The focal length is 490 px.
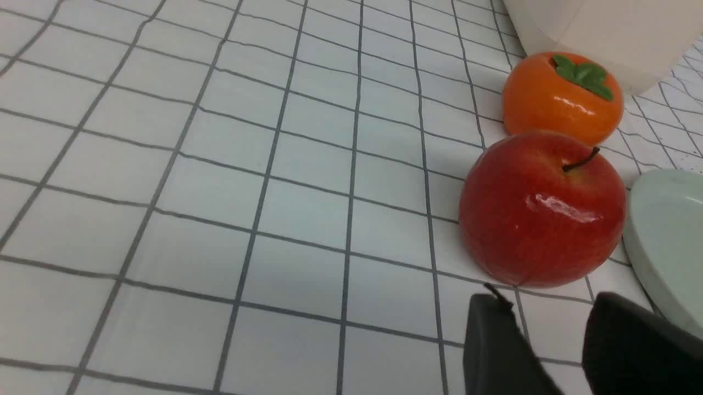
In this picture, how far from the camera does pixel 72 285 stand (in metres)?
0.196

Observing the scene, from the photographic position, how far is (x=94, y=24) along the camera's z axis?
30.5 centimetres

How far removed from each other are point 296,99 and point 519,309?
7.21 inches

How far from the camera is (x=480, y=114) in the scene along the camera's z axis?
14.93 inches

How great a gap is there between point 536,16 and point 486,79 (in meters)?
0.074

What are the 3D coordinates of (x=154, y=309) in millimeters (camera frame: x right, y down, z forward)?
(-80, 42, 200)

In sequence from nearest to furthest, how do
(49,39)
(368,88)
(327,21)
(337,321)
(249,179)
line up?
(337,321), (249,179), (49,39), (368,88), (327,21)

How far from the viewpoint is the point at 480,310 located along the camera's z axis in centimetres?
10.4

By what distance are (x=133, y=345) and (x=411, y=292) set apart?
12.5cm

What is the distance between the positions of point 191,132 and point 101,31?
0.323 ft

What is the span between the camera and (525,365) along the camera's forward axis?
0.283 ft

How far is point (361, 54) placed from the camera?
15.00 inches

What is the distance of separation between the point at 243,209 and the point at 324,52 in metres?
0.168

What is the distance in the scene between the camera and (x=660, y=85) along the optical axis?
0.539 meters

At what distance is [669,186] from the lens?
373 millimetres

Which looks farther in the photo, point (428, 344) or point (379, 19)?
point (379, 19)

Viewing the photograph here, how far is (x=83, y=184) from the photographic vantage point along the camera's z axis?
22.8 cm

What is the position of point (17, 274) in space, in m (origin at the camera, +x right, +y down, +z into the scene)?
(-0.130, 0.027, 0.192)

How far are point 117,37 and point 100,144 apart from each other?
3.71 inches

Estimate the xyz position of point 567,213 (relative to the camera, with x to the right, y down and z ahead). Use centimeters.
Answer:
(9.6, 0.4, 22.4)

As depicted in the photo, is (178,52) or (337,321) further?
(178,52)

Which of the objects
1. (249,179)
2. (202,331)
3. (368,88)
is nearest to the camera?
(202,331)

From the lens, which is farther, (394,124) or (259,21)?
(259,21)
